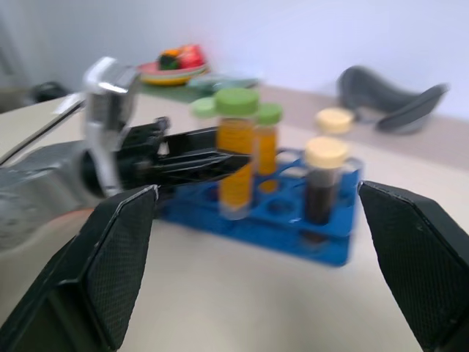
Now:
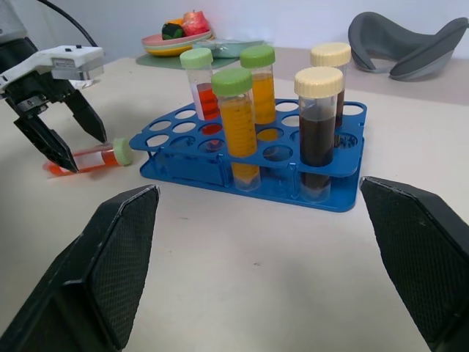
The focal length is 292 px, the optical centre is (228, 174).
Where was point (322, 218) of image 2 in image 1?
[319, 273]
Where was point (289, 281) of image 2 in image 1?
[290, 342]
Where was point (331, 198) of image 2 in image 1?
[328, 252]
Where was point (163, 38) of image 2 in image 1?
[159, 68]
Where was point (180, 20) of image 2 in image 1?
[176, 51]
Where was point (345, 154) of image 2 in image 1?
[342, 214]
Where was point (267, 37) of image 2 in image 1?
[260, 74]
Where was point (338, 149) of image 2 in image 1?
[336, 208]
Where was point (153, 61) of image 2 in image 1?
[149, 89]
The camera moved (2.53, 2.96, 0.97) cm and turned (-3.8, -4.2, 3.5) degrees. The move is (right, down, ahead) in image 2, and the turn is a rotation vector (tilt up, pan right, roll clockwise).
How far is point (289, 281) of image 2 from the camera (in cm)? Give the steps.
Match in image 1: (290, 342)
Lens distortion: small
Corrected for the turn = (290, 342) rotated by (3.8, 4.2, -3.5) degrees = (320, 315)
Shift in y = 315 - 281 = 34 px
Pixels from centre = 315 - 174 = 141 px
Depth = (focal length * move down - pixels from centre * move ahead) / shift = (292 * 2.96 - 141 * 0.97) / 34 = (864.32 - 136.77) / 34 = 727.55 / 34 = 21.4 cm
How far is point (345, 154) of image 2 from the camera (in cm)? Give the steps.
Match in image 1: (342, 214)
Lens distortion: small
Corrected for the turn = (342, 214) rotated by (3.8, 4.2, -3.5) degrees = (368, 188)
Shift in y = 188 - 154 = 34 px
Pixels from centre = 188 - 174 = 14 px
Depth = (focal length * move down - pixels from centre * move ahead) / shift = (292 * 2.96 - 14 * 0.97) / 34 = (864.32 - 13.58) / 34 = 850.74 / 34 = 25.0 cm
